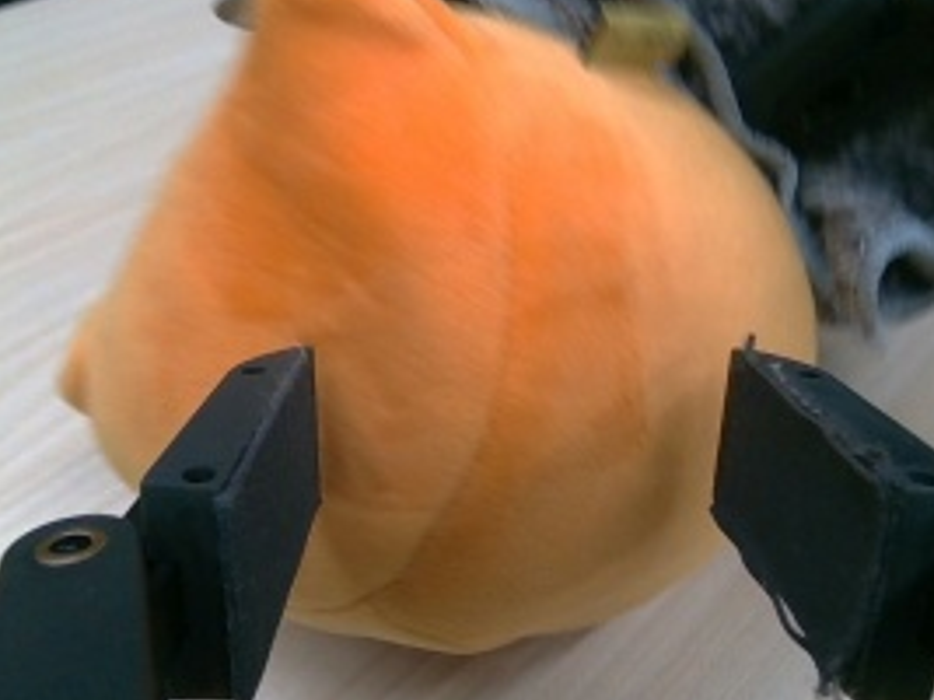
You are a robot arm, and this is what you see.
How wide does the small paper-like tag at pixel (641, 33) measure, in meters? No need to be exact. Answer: 0.01
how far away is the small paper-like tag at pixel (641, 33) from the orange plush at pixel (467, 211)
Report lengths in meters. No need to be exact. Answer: 0.05
